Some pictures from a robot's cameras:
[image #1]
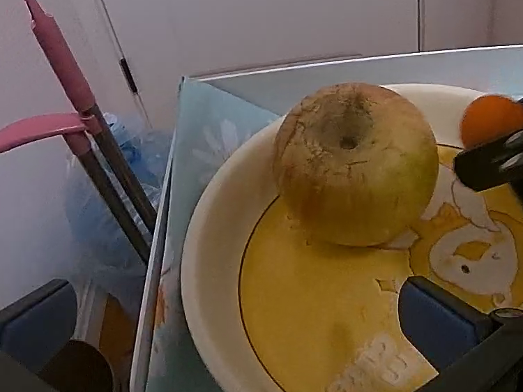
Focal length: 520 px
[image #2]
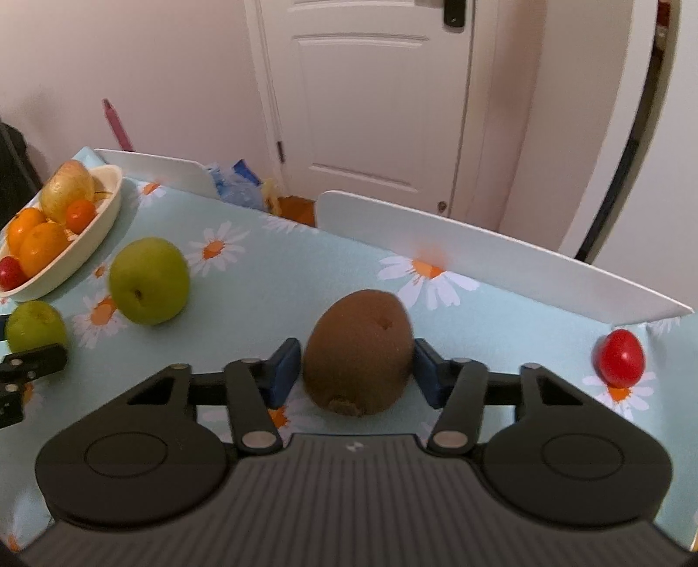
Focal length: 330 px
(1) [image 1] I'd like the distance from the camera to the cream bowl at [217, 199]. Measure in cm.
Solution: That's 23.9 centimetres.
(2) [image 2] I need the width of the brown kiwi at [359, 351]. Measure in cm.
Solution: About 4.4 centimetres.
